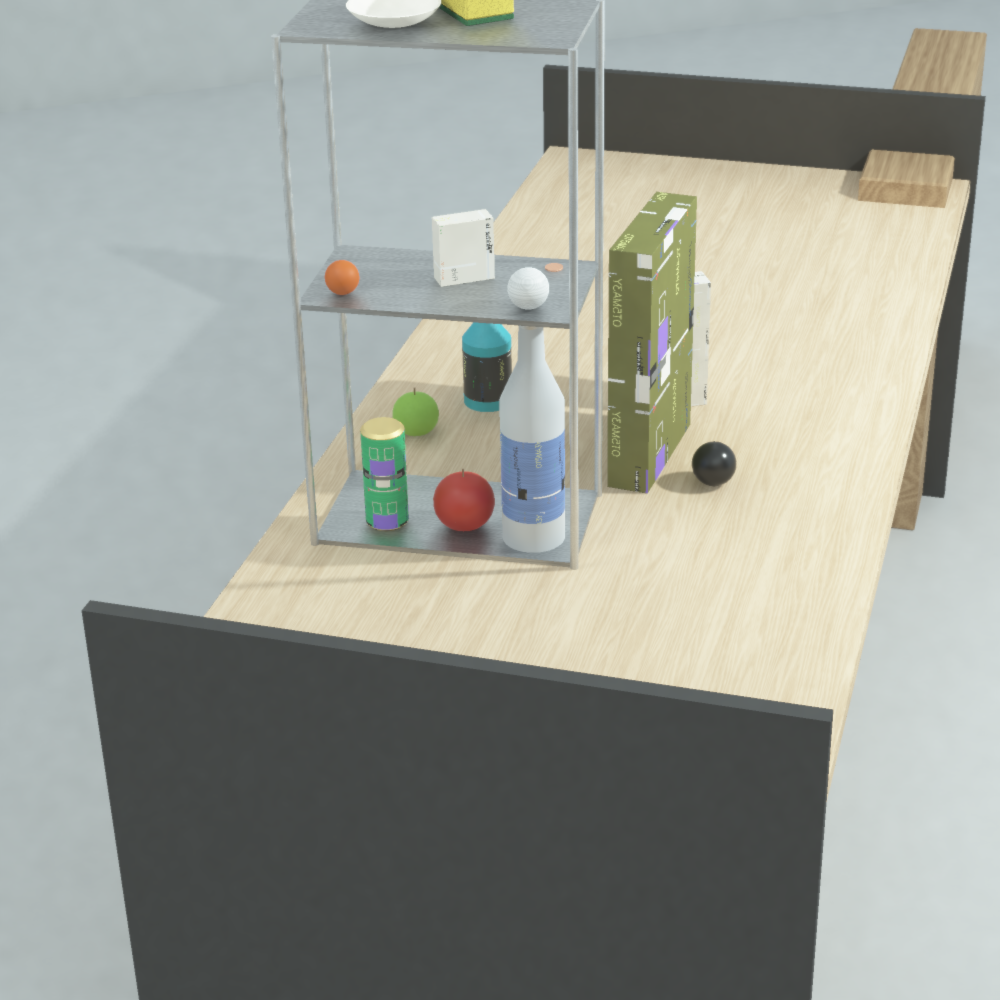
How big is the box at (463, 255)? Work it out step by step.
Real size ≈ 8.2 cm
Opposite edges: (461, 213), (465, 282)
Size in pixels = √((465 − 461)² + (282 − 213)²) = 69 px
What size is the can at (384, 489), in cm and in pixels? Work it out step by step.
Real size ≈ 14.0 cm
Opposite edges: (381, 417), (387, 530)
Size in pixels = √((387 − 381)² + (530 − 417)²) = 113 px
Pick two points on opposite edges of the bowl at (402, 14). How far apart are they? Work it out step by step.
Real size ≈ 8.3 cm
Opposite edges: (353, 14), (431, 14)
Size in pixels = 431 − 353 = 78 px
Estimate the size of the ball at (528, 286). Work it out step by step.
Real size ≈ 4.6 cm
Opposite edges: (528, 267), (528, 308)
Size in pixels = 308 − 267 = 41 px
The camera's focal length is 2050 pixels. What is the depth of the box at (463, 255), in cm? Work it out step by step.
Depth = focal length × real size ÷ size in pixels = 2050 × 8.2 ÷ 69 = 243.6 cm
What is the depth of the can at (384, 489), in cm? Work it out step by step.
Depth = focal length × real size ÷ size in pixels = 2050 × 14.0 ÷ 113 = 254.0 cm
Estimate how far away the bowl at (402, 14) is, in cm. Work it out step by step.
Depth = focal length × real size ÷ size in pixels = 2050 × 8.3 ÷ 78 = 218.1 cm
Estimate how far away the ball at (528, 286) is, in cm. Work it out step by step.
Depth = focal length × real size ÷ size in pixels = 2050 × 4.6 ÷ 41 = 230.0 cm
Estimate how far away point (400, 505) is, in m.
2.492
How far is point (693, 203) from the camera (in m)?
2.565
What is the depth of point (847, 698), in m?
2.203
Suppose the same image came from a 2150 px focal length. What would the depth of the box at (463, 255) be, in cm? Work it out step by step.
Depth = focal length × real size ÷ size in pixels = 2150 × 8.2 ÷ 69 = 255.5 cm
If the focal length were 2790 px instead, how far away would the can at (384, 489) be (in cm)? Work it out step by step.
Depth = focal length × real size ÷ size in pixels = 2790 × 14.0 ÷ 113 = 345.7 cm
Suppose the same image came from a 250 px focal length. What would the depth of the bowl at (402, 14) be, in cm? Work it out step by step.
Depth = focal length × real size ÷ size in pixels = 250 × 8.3 ÷ 78 = 26.6 cm
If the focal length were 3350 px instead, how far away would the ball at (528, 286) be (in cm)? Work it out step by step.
Depth = focal length × real size ÷ size in pixels = 3350 × 4.6 ÷ 41 = 375.9 cm
